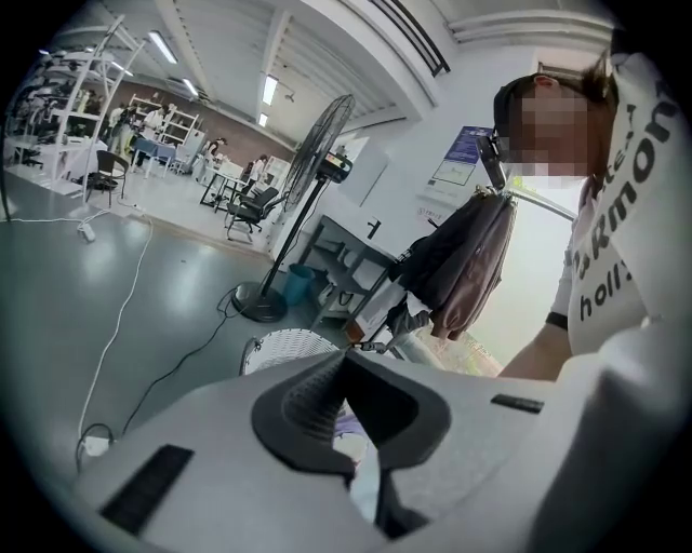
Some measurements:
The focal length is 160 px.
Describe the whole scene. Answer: This is a wide fisheye view of a large indoor workspace with a shiny grey-green floor and strip lights on the ceiling. A person in a white top with black lettering is close by on the right, near some dark clothes hanging up, and a tall black fan stands near the middle. Tables, chairs and several people are visible in the background on the left.
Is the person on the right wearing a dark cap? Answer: Yes, a dark cap.
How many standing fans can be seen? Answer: There is one standing fan.
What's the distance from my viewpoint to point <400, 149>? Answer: approx. 151.5 cm
